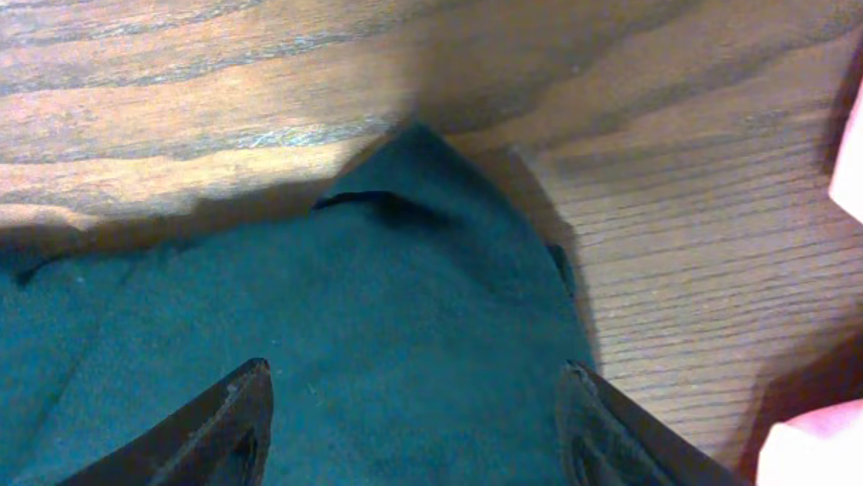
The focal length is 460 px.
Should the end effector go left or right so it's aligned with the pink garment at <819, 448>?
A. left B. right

B

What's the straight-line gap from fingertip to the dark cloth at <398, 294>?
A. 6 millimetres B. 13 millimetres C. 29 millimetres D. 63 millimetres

D

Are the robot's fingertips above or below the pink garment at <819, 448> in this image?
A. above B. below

A

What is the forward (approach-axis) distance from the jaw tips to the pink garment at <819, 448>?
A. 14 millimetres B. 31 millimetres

B

